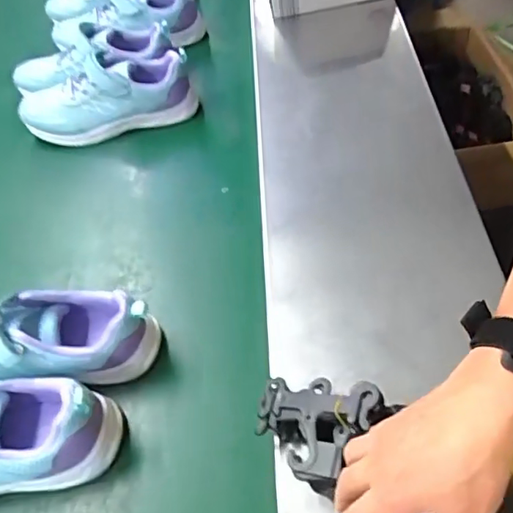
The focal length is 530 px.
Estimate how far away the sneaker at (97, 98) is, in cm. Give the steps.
Edges: (19, 118), (189, 75)
True size across the view ≈ 24.8 cm
Size in pixels = √((189 - 19)² + (118 - 75)²) = 175 px
Depth = focal length × true size / size in pixels = 530 × 24.8 / 175 = 75.1 cm
